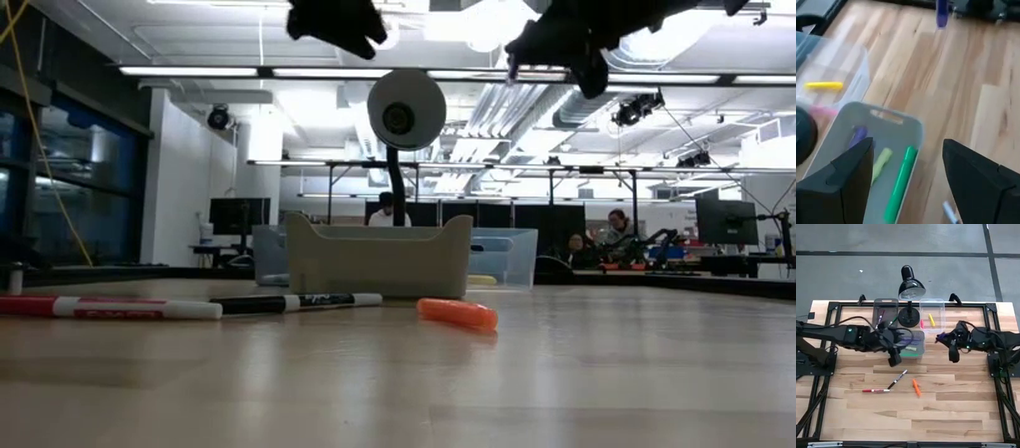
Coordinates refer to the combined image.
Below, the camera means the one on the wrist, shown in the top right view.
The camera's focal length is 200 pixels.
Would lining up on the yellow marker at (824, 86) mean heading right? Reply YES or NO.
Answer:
NO
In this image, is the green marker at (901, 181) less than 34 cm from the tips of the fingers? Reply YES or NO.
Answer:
YES
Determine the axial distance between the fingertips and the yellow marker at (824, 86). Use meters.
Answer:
0.33 m
